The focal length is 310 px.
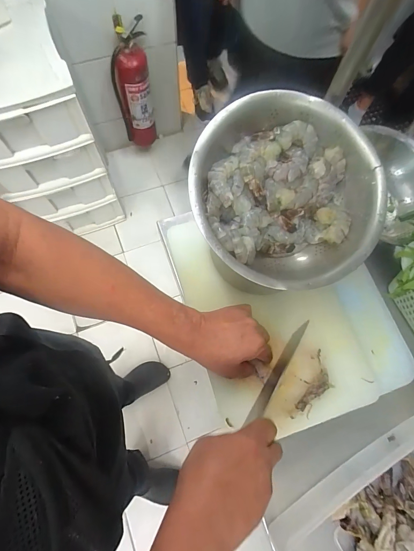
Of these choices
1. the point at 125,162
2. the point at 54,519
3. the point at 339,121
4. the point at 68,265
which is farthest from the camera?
the point at 125,162

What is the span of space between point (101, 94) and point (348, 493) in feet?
5.39

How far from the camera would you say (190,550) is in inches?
9.77

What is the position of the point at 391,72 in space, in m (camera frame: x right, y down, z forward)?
(0.854, -0.936, 1.413)

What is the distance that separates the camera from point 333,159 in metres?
0.43

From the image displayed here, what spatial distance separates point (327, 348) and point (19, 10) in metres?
1.33

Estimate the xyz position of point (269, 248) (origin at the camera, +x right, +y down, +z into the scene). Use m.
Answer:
(0.092, -0.039, 0.448)

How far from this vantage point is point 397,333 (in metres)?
0.53

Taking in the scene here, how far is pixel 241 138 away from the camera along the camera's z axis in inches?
17.57

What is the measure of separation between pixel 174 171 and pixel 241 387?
1.43 meters

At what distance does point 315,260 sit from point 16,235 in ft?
1.20

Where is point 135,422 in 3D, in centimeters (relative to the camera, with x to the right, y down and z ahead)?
(-28.9, 59.8, 124.0)

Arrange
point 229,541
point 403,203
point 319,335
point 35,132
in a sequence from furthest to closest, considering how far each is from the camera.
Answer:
1. point 35,132
2. point 403,203
3. point 319,335
4. point 229,541

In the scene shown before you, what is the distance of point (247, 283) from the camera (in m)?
0.53

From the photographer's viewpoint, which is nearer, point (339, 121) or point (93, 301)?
point (93, 301)

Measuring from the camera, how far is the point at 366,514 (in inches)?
17.63

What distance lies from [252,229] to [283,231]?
0.06 meters

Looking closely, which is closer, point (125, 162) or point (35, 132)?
point (35, 132)

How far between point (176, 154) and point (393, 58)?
109.5cm

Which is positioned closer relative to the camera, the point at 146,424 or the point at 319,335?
the point at 319,335

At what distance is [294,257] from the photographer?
454 mm

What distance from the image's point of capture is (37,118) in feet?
3.01

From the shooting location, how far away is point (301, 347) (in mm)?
499
